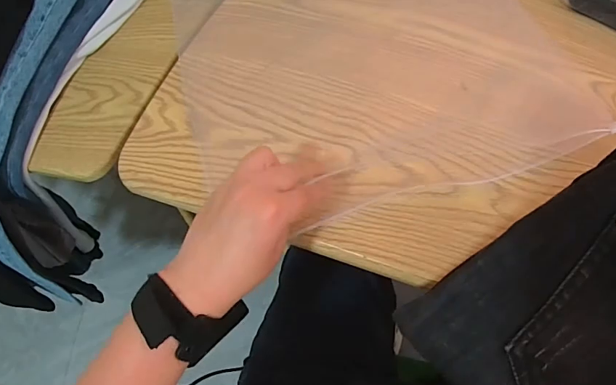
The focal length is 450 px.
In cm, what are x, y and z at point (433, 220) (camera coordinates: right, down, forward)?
(10.6, 2.3, 36.7)

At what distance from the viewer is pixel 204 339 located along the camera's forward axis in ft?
0.981

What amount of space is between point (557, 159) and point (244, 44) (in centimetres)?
34.9

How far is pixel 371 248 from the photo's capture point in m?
0.363

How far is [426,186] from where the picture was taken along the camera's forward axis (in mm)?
380

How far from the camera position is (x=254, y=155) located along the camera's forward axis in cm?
32.7

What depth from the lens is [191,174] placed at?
417 mm

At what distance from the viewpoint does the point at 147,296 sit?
11.25 inches

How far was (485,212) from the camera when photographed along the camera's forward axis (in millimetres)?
364

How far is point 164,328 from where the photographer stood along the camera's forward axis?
0.892 ft

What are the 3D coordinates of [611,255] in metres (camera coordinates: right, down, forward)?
(0.184, 0.031, 0.226)

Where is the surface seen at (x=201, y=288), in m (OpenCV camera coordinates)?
(-0.072, 0.060, 0.289)

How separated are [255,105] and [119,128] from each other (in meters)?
0.161

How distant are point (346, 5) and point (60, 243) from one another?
1.567 ft

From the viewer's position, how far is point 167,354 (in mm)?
277
